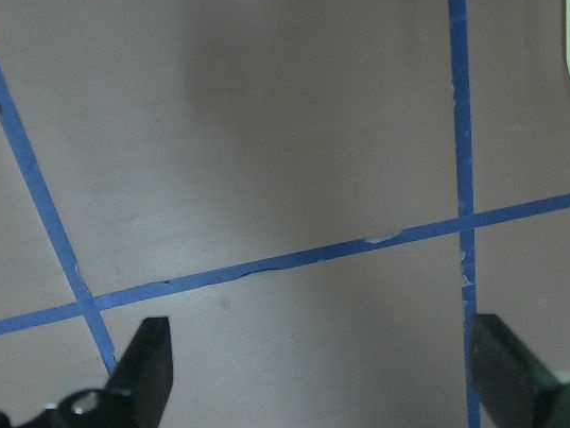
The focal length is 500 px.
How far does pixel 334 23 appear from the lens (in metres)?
0.256

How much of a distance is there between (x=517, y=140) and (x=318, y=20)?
0.138 meters

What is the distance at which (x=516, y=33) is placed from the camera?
268 millimetres

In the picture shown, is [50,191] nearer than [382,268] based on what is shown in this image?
Yes

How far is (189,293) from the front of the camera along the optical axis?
1.009 ft

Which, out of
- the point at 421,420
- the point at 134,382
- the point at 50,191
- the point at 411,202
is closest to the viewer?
the point at 134,382

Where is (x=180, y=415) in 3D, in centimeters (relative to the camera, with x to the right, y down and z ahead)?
(-7.1, 13.8, 34.3)

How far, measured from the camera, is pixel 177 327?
316mm

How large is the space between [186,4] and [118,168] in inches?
3.71

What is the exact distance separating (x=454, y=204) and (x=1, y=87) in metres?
0.261

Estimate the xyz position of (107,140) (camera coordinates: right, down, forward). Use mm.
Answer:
(-96, -40, 267)

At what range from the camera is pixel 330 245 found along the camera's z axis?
30.6 cm

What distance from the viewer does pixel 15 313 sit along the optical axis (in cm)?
30.1

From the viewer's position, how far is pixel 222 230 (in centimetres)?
29.4

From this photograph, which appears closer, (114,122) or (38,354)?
(114,122)

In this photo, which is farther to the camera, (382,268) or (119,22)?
(382,268)

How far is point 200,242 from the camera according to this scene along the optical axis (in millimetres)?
296

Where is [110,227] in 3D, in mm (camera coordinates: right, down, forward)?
(-100, 8, 286)

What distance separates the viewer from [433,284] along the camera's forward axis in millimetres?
325

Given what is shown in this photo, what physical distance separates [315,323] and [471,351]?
188 millimetres

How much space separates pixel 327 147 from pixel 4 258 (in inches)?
7.74

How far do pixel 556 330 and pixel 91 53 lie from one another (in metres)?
0.348

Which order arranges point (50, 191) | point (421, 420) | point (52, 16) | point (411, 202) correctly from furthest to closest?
point (421, 420) → point (411, 202) → point (50, 191) → point (52, 16)
